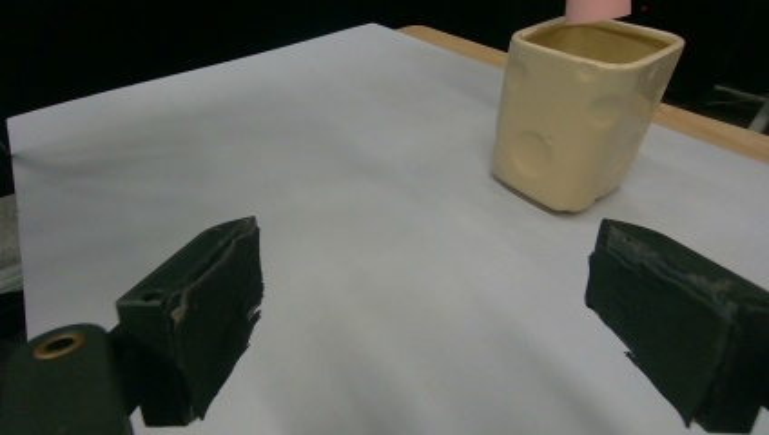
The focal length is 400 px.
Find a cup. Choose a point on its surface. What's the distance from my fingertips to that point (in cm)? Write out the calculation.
Where the fingertips would meet: pixel (415, 240), depth ≈ 11.2 cm
Cup: pixel (588, 71), depth ≈ 21.4 cm
Ahead = object depth - fingertip depth = 21.4 - 11.2 = 10.2 cm
Right of the fingertips ≈ 10.3 cm
Down from the fingertips ≈ -8.6 cm
Distance = √(ahead² + right² + down²) = √(10.2² + 10.3² + (-8.6)²) = 16.9 cm
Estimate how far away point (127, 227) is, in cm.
29.1
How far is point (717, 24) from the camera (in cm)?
131.5
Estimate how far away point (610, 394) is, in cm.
18.7
